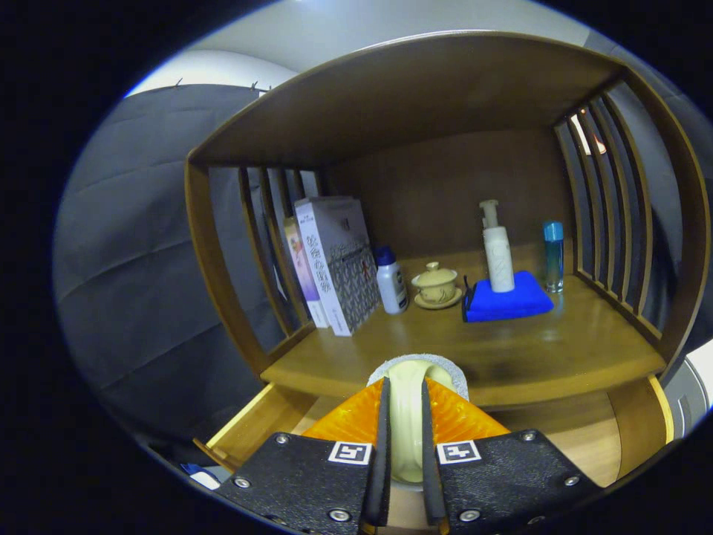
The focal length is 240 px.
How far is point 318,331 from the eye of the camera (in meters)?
0.434

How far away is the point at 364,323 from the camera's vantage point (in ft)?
1.380

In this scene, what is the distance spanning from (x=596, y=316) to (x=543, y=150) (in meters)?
0.367

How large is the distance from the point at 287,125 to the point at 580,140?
0.431 m

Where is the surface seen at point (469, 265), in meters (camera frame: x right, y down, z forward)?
(0.229, -0.006, 0.457)

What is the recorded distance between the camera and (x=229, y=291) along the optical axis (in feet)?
1.004

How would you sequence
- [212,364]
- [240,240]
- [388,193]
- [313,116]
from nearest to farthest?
1. [313,116]
2. [388,193]
3. [212,364]
4. [240,240]

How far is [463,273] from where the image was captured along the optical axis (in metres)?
0.466

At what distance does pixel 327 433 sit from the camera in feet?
0.262

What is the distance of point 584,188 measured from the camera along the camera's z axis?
0.813ft

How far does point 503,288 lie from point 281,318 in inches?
15.13

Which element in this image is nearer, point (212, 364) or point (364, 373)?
point (364, 373)

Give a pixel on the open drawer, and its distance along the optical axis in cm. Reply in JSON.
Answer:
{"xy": [256, 423], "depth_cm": 25.5}

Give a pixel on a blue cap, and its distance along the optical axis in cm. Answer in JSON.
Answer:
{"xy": [553, 232], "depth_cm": 28.7}

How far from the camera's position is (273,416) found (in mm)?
281

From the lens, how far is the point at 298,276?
0.439 m

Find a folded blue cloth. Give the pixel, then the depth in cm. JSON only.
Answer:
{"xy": [508, 299], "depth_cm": 31.8}

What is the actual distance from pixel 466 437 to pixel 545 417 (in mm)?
268

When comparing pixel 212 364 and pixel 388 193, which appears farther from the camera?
pixel 212 364

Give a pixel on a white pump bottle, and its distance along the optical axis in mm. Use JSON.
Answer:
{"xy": [497, 252], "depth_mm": 356}

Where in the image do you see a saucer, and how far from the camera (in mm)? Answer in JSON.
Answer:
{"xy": [445, 305], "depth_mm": 383}

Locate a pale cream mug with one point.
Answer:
(408, 416)

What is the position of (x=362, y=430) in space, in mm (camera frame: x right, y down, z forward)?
(-2, 79, 82)
